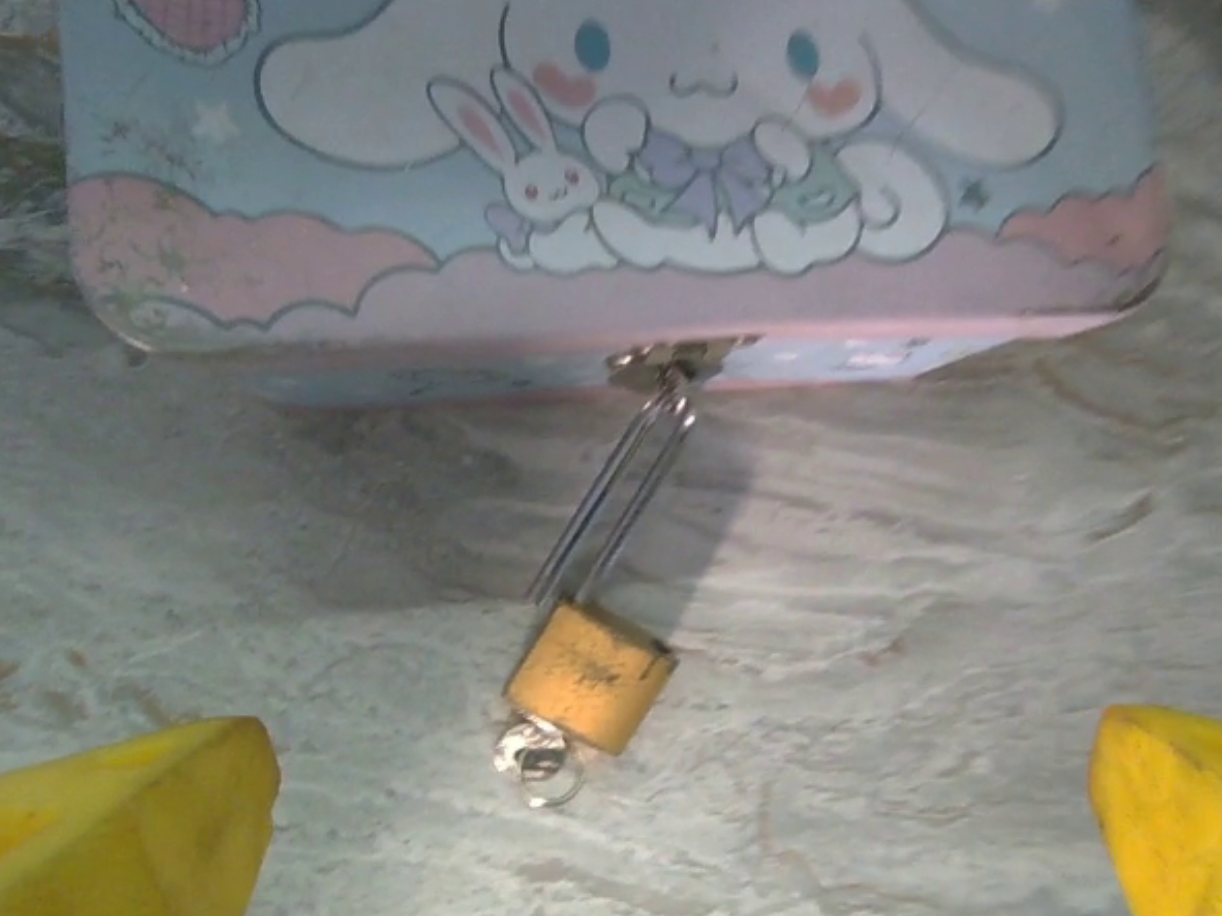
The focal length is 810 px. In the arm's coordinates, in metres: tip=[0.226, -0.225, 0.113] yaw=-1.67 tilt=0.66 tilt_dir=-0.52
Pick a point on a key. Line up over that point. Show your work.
Key: at (536, 764)
Spot straight below the gripper: (551, 667)
Gap right in the picture ≈ -0.001 m
Gap up in the picture ≈ -0.023 m
Picture right, in the arm's axes = (cos(yaw), sin(yaw)) = (cos(-1.67), sin(-1.67)) = (-0.099, -0.995)
Picture up, in the arm's axes = (-sin(yaw), cos(yaw)) = (0.995, -0.099)
Move = gap right × picture right + gap up × picture up = -0.001 × (-0.099, -0.995) + (-0.023) × (0.995, -0.099) = (-0.023, 0.003) m
Target = tip + move = (0.226, -0.225) + (-0.023, 0.003) = (0.203, -0.222) m
Distance to move = √((-0.023)² + 0.003²) = 0.023 m
Lined up before the move (within 0.02 m)? 0.023 ≥ 0.02, so no
